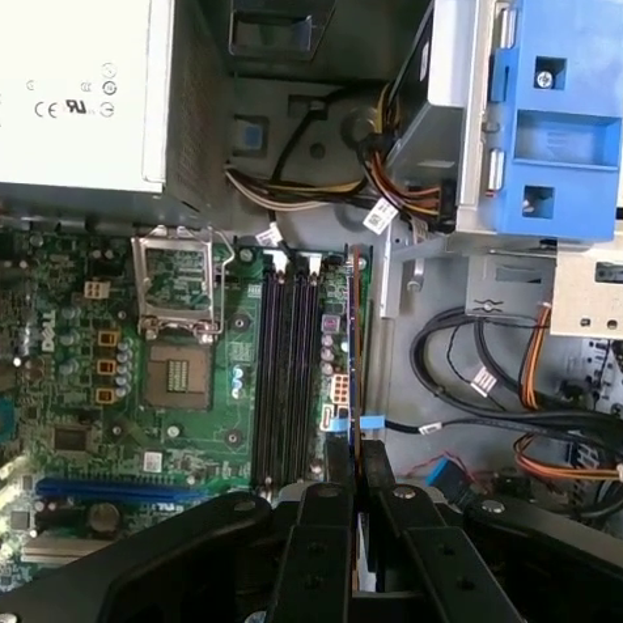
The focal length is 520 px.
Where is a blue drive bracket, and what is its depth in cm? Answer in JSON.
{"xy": [558, 85], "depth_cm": 17.7}
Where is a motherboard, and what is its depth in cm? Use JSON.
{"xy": [130, 423], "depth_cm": 33.5}
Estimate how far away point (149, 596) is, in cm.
8.8
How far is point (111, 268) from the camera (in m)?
0.326
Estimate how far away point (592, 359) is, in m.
0.342
